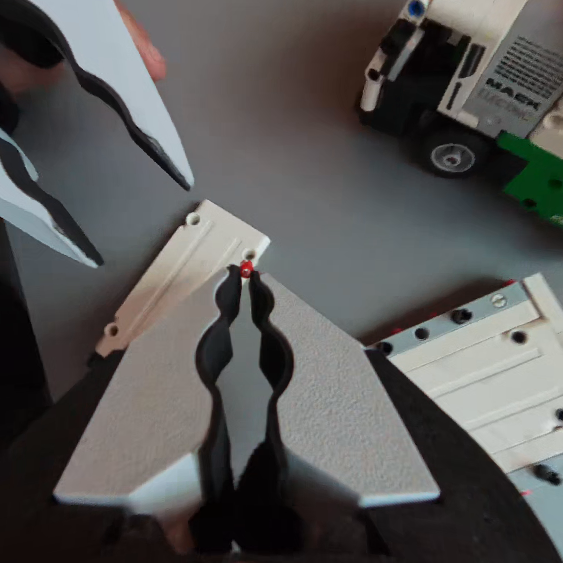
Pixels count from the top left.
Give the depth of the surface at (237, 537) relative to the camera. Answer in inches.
6.2 in.
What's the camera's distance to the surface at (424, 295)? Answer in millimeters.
183 mm.
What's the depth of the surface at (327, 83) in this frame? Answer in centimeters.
21.4 cm.
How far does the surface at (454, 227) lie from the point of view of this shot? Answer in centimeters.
19.2 cm.
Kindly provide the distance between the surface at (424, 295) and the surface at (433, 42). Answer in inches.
3.9 in.
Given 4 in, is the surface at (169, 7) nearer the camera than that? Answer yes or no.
No.
